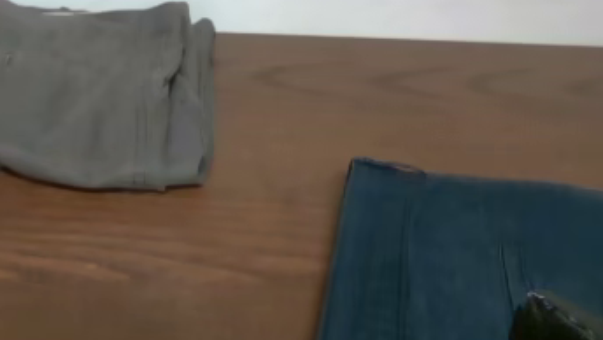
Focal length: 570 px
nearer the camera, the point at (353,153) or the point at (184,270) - The point at (184,270).
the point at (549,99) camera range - 552 millimeters.
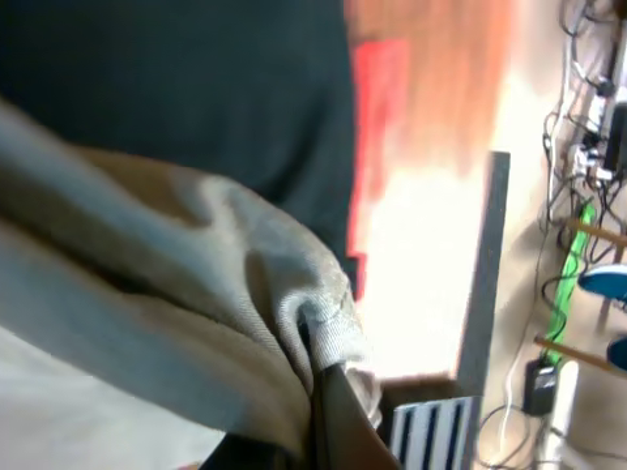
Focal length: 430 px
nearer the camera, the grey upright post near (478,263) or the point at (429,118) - The point at (429,118).
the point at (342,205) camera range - 251 millimeters.
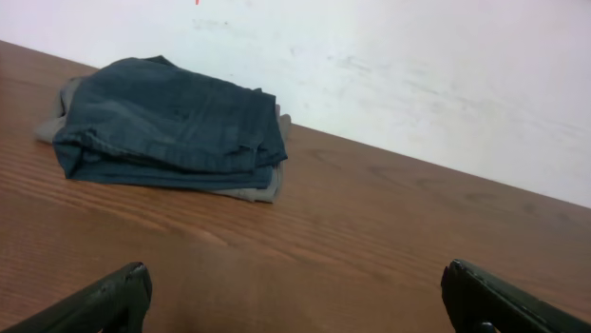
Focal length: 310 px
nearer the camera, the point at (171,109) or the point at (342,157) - The point at (171,109).
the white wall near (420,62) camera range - 539 millimeters.
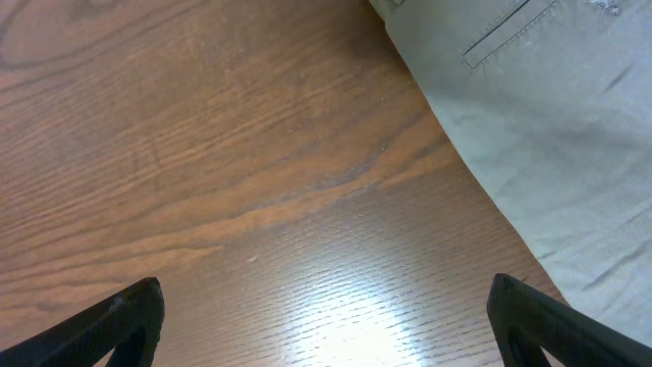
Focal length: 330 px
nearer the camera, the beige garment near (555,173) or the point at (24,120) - The beige garment near (555,173).
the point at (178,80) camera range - 275 millimeters.
